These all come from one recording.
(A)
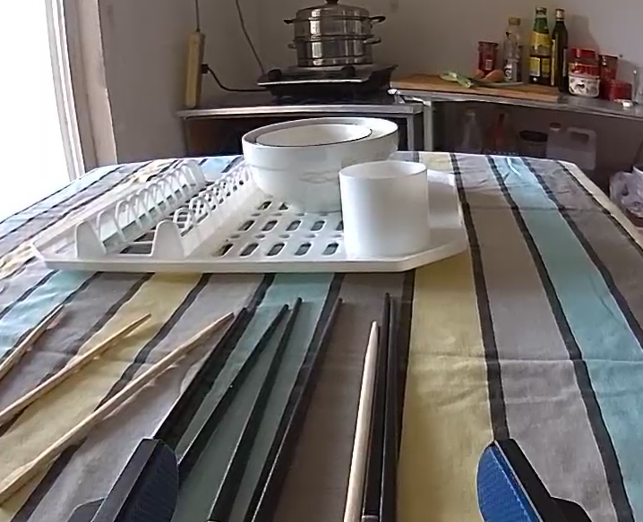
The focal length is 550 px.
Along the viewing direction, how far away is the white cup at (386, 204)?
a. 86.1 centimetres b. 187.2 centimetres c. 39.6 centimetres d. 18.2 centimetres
c
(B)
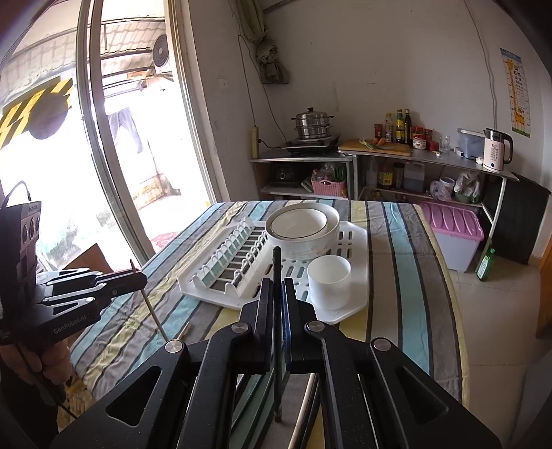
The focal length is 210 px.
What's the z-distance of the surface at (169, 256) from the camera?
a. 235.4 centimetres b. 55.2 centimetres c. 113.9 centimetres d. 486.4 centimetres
b
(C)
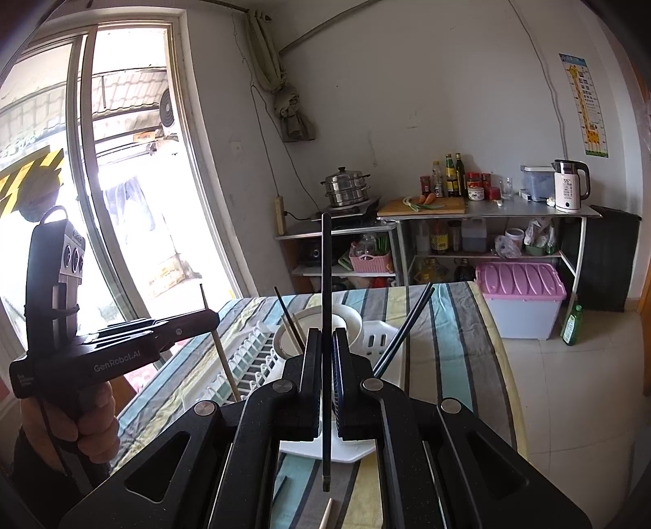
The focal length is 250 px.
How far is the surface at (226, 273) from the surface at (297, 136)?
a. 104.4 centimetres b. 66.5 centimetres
a
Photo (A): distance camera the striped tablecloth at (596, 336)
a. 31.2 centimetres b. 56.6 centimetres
a
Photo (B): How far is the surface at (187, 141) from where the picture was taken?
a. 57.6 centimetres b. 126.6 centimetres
b
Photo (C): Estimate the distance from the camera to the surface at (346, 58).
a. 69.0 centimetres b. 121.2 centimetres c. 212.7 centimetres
b
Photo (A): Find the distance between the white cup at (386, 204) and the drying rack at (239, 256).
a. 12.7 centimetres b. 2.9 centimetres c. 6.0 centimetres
a
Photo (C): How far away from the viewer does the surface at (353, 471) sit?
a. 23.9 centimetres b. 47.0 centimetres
a
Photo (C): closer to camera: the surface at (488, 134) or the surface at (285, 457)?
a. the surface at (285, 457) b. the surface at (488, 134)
a
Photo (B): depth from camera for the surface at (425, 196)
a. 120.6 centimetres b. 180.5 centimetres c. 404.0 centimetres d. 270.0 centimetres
a
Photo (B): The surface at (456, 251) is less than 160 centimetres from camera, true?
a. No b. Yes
b
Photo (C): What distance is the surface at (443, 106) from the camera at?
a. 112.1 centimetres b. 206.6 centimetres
a
